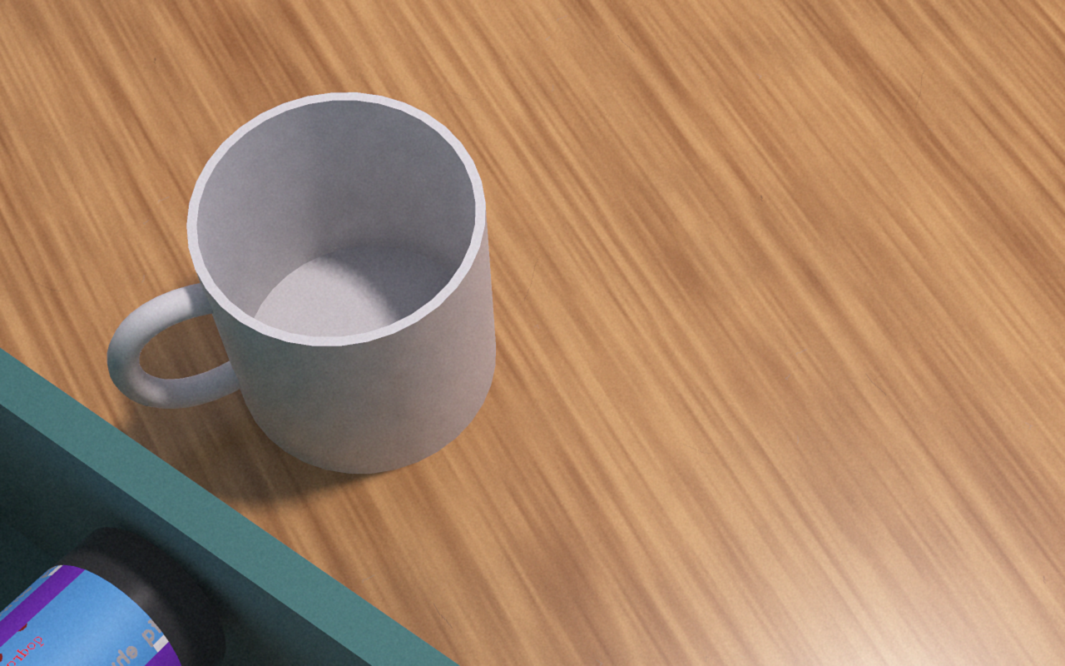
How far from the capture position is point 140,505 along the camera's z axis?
395mm

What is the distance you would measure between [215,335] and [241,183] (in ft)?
0.253

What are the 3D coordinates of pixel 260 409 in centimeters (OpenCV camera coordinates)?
(-9.0, 2.5, 56.4)

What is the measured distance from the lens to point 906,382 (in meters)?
0.592

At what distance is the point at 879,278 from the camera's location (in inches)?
24.09

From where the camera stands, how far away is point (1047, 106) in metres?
0.646

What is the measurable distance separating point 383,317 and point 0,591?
15.8 centimetres

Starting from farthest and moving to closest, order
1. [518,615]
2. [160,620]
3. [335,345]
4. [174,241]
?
[174,241]
[518,615]
[335,345]
[160,620]

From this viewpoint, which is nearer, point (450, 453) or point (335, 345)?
point (335, 345)

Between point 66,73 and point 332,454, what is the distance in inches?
8.05

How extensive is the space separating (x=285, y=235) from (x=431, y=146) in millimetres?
76

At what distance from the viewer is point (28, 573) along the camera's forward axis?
56.1cm

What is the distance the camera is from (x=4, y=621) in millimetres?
399

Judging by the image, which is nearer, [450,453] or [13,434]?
[13,434]

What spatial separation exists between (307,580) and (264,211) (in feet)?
0.708

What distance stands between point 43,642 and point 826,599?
0.872ft

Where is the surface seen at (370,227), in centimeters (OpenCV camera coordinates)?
(-5.8, -3.7, 60.6)

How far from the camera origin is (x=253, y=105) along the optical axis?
652 mm

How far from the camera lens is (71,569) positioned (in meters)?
0.410

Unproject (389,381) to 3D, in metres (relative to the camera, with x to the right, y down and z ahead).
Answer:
(-0.044, 0.015, 0.523)

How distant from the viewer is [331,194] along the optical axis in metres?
0.584

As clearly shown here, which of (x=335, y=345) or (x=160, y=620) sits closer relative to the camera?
(x=160, y=620)

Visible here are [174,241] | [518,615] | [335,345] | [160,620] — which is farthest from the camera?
[174,241]
